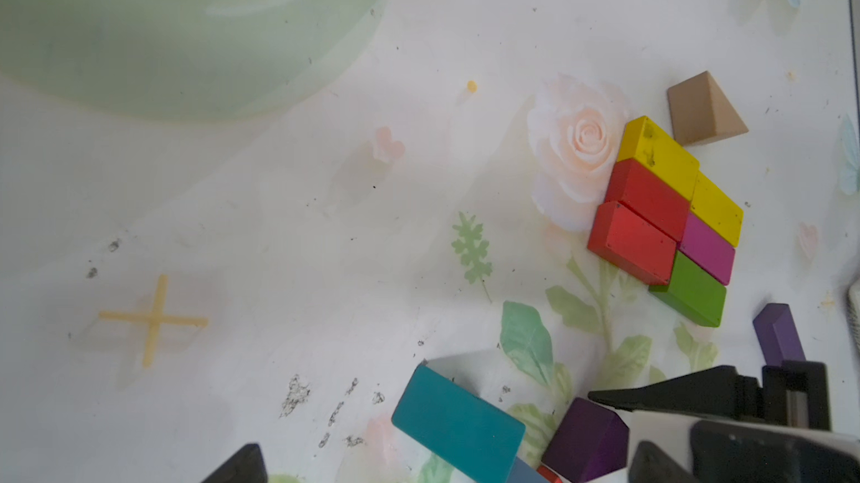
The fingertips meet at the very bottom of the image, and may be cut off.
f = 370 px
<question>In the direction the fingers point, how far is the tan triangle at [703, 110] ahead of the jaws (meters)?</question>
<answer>Approx. 0.212 meters</answer>
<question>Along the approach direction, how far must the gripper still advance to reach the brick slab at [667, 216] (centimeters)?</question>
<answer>Approx. 17.1 centimeters</answer>
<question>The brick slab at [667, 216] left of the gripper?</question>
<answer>No</answer>
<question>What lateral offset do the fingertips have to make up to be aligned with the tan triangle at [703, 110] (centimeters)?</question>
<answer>17.5 centimeters right</answer>
